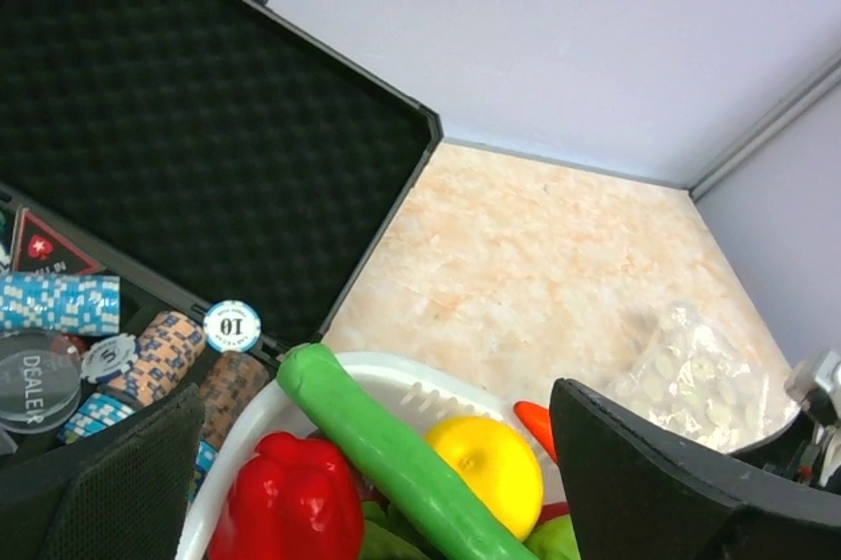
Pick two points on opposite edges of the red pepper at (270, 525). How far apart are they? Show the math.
Real span ~ 6.8 cm
Opposite edges: (221, 510), (359, 553)
Apparent span = sqrt((359 - 221)**2 + (553 - 510)**2) = 145 px
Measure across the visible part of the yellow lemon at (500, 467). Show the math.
Real span ~ 6.4 cm
Opposite edges: (454, 417), (539, 510)
Apparent span = sqrt((539 - 454)**2 + (510 - 417)**2) = 126 px
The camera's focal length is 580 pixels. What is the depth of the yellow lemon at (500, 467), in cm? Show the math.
Distance = focal length * real span / apparent span = 580 * 6.4 / 126 = 29.5 cm
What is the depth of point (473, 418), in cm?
32.1
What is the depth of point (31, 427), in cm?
32.7
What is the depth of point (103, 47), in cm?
41.5
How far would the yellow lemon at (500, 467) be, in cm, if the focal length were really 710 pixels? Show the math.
Distance = focal length * real span / apparent span = 710 * 6.4 / 126 = 36.1 cm
